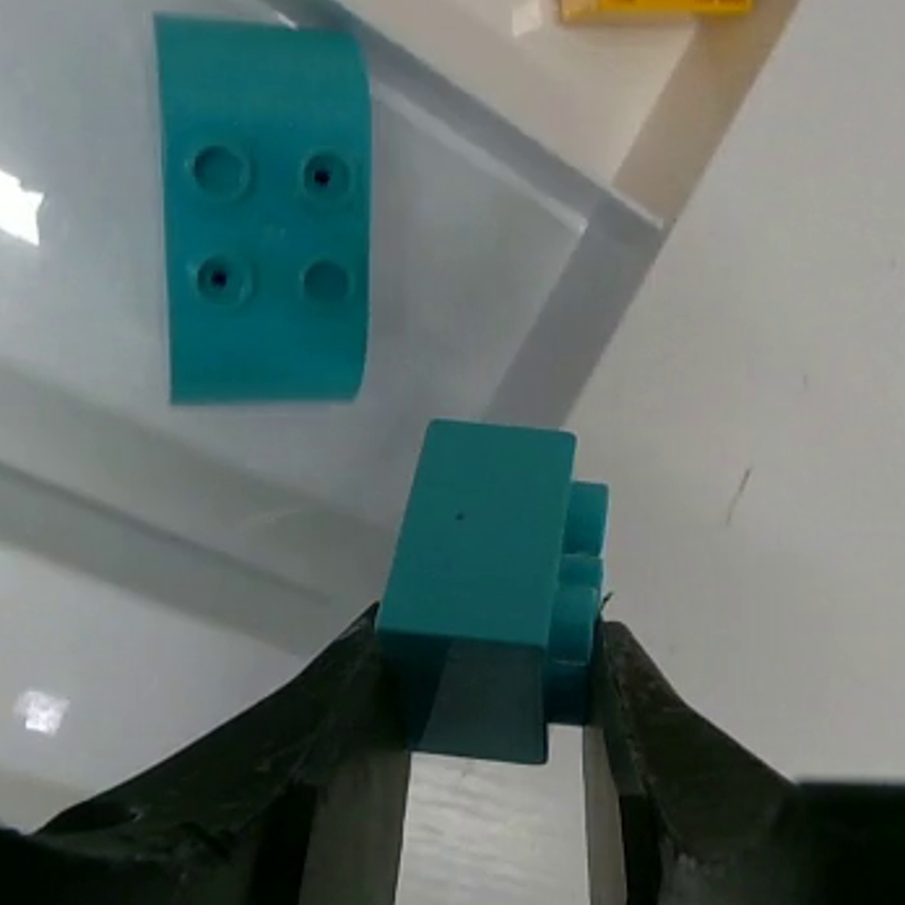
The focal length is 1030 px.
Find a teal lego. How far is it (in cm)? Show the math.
Location: (263, 100)
Endpoints: (262, 27), (271, 399)
Apparent size = sqrt((271 - 262)**2 + (399 - 27)**2) = 372 px
Physical size ~ 5.9 cm
Depth = focal length * physical size / apparent size = 1030 * 5.9 / 372 = 16.3 cm
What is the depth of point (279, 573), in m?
0.22
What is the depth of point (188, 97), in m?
0.15
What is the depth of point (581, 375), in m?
0.23
